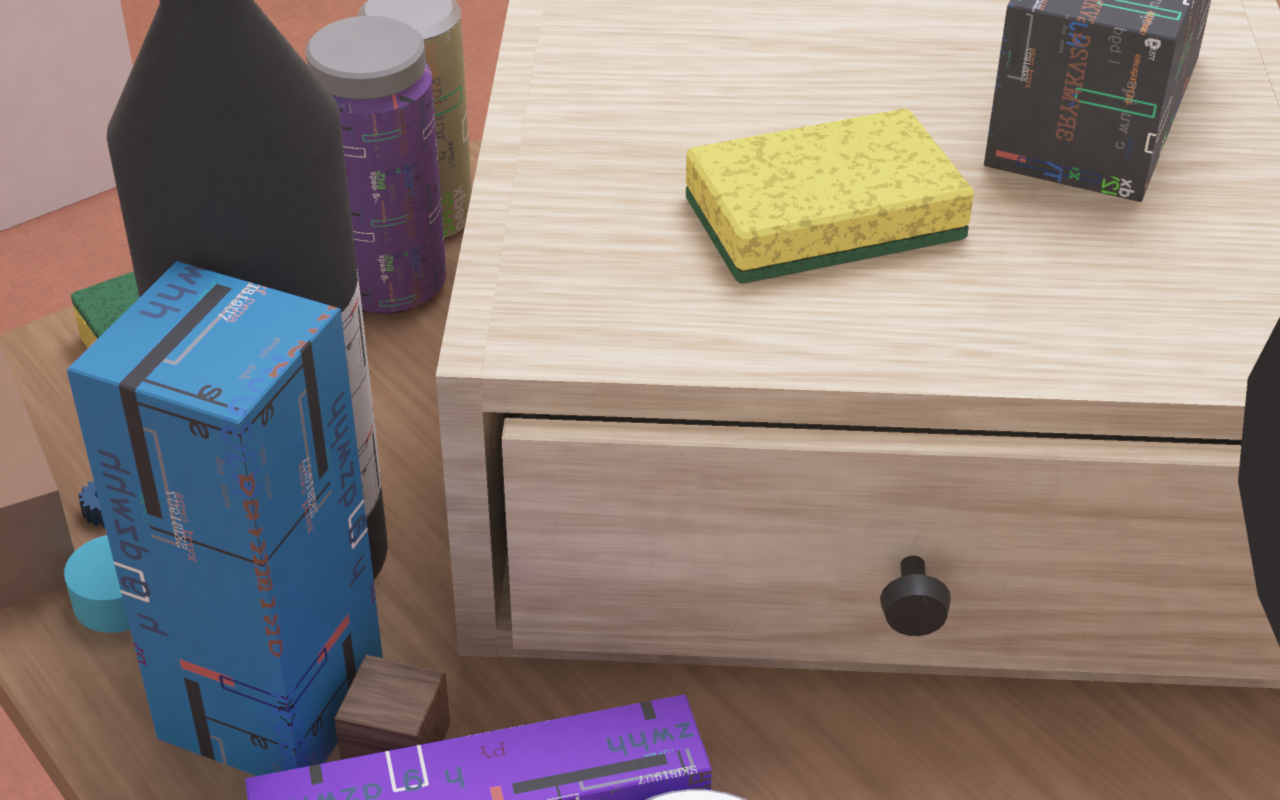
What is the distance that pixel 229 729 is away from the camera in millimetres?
787

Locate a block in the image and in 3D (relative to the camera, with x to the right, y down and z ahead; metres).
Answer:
[392,708], at (-0.099, 0.124, 0.785)

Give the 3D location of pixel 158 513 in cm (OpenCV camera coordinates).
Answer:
(-17.6, 4.1, 71.4)

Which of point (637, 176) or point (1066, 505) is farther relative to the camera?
point (637, 176)

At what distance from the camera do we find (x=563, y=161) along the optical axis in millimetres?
857

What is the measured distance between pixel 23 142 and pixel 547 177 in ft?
4.750

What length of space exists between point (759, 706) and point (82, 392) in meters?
0.316

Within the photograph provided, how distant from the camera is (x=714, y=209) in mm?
799

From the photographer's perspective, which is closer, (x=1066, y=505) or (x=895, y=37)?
(x=1066, y=505)

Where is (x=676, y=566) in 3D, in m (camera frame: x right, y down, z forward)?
(0.015, 0.067, 0.792)

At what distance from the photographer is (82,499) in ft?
2.979

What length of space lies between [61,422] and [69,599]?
0.402 ft

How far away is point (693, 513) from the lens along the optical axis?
772 millimetres

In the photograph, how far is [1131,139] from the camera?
2.685 feet

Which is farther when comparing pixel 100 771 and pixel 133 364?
pixel 100 771

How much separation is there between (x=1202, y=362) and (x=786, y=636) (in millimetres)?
202

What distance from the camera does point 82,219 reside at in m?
2.202

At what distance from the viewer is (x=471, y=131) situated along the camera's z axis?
7.680ft
